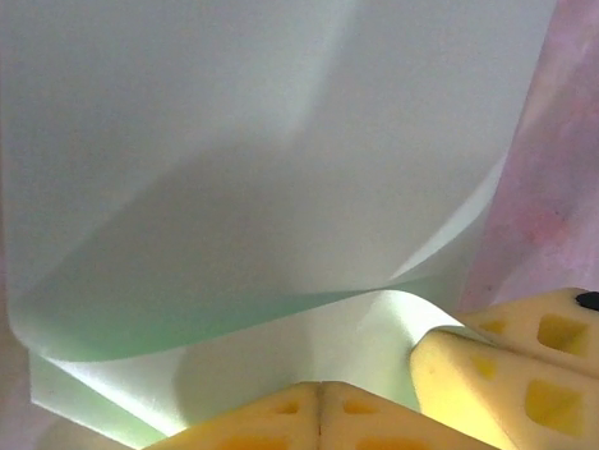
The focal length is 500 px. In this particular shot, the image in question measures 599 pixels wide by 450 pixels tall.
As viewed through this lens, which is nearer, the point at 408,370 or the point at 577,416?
the point at 577,416

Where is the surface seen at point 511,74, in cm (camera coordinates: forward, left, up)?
(10.9, -4.7, 3.3)

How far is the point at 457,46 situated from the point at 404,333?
6.2 cm

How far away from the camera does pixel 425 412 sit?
0.116 m

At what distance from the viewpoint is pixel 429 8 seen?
0.282ft

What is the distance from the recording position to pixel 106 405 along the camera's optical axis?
2.84 inches

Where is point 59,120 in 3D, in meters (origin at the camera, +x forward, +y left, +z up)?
(0.056, 0.026, 0.011)

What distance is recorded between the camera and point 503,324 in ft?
0.367

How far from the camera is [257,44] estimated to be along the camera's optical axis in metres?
0.068

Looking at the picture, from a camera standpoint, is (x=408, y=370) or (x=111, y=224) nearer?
(x=111, y=224)

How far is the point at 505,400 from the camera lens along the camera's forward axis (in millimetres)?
96

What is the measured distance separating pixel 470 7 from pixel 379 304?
0.201ft

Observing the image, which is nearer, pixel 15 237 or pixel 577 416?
pixel 15 237

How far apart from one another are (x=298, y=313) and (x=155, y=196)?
0.038 metres

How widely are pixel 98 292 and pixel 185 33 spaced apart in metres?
0.035

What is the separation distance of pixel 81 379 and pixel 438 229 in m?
0.077

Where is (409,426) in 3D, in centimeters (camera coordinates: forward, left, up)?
(7.3, -1.6, -2.9)

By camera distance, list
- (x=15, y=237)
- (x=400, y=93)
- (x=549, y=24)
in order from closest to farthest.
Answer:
(x=15, y=237) < (x=400, y=93) < (x=549, y=24)

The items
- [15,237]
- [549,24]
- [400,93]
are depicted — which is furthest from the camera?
[549,24]

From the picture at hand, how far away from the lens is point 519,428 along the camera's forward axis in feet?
0.299

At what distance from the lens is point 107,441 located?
74mm

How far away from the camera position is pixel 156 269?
7.0cm

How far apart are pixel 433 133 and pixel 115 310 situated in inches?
2.62
